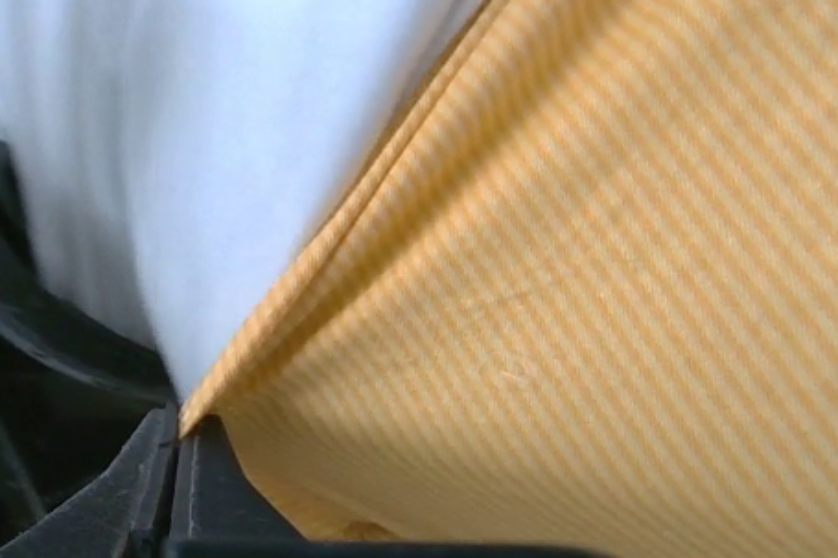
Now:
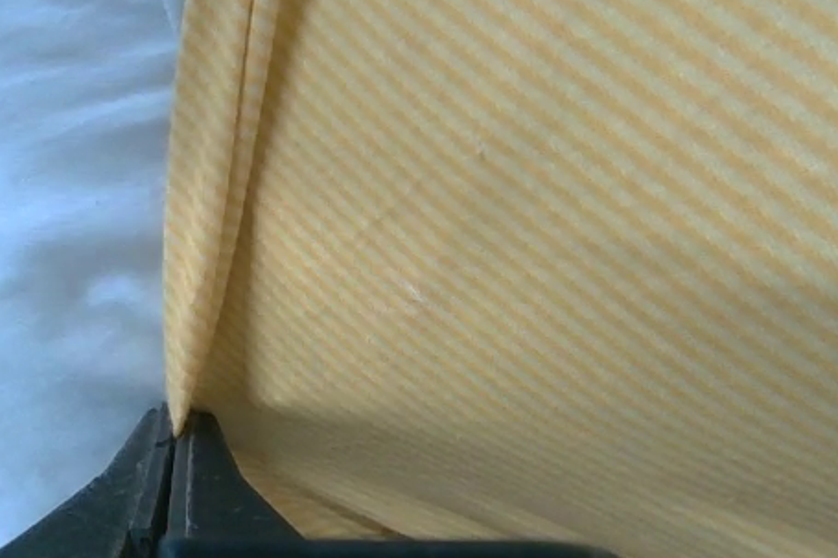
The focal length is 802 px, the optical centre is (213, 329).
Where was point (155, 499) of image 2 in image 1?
on the gripper
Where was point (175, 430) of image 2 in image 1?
on the gripper
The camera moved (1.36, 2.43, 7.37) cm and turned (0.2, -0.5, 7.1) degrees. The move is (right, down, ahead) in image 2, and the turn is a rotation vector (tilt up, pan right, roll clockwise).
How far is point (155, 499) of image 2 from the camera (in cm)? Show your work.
In image 1: it moves with the camera, so can't triangulate
Depth ~ 9.9 cm
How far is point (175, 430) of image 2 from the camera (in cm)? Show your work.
In image 1: it moves with the camera, so can't triangulate
Depth ~ 13.4 cm
